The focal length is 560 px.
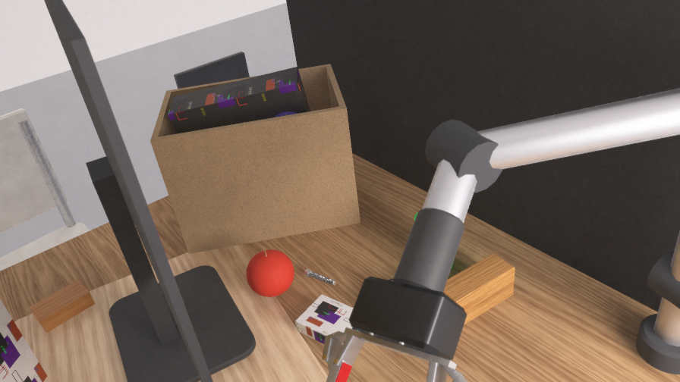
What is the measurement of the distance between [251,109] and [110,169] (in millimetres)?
304

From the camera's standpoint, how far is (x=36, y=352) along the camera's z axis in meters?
0.811

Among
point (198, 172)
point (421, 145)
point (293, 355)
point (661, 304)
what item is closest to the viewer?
point (661, 304)

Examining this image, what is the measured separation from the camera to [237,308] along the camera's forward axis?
0.822 metres

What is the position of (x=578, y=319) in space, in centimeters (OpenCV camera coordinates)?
(31.6, 17.0, 74.4)

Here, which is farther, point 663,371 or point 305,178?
point 305,178

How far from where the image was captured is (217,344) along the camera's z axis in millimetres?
768

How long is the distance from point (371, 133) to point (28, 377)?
2.277 feet

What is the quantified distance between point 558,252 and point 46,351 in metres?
0.761

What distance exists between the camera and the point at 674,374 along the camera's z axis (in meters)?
0.655

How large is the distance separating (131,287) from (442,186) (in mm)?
593

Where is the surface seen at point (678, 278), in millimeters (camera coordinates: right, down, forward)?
(366, 95, 606)

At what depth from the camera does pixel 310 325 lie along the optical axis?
30.03 inches

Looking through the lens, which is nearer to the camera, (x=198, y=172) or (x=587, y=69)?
(x=587, y=69)

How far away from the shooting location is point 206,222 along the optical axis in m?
0.934

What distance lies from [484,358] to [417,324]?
0.284 metres

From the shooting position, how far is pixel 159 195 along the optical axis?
2.739 metres

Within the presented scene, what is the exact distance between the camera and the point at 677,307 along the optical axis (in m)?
0.623

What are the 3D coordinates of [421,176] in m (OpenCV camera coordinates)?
(0.149, -0.026, 1.029)

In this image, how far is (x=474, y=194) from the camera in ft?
3.057

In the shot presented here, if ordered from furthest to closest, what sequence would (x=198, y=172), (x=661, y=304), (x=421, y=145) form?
(x=421, y=145), (x=198, y=172), (x=661, y=304)

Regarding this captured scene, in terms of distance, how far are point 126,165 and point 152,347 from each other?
1.599 ft

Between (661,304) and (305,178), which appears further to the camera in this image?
(305,178)
